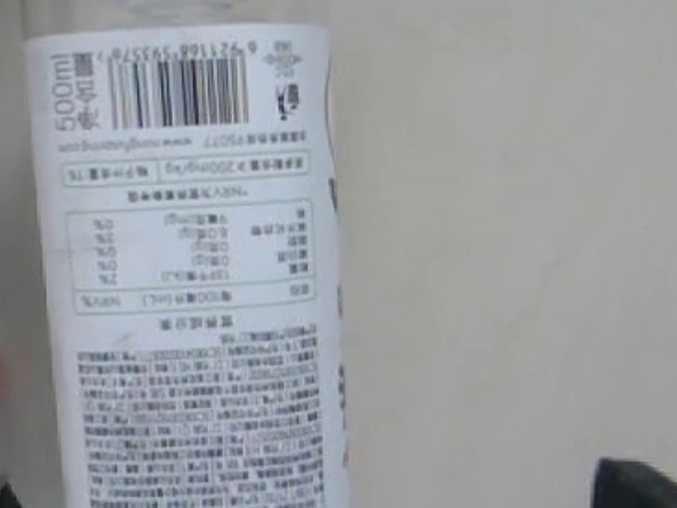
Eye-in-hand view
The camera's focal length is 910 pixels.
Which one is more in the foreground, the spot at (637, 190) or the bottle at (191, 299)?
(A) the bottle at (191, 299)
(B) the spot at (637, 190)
A
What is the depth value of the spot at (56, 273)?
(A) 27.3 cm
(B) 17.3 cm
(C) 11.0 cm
B
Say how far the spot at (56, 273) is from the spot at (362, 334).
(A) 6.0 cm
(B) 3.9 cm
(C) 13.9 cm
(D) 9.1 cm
D
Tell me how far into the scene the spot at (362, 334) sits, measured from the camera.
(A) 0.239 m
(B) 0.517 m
A
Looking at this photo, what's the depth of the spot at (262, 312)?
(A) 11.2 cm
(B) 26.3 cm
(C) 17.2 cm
C
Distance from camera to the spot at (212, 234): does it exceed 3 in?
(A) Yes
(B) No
A
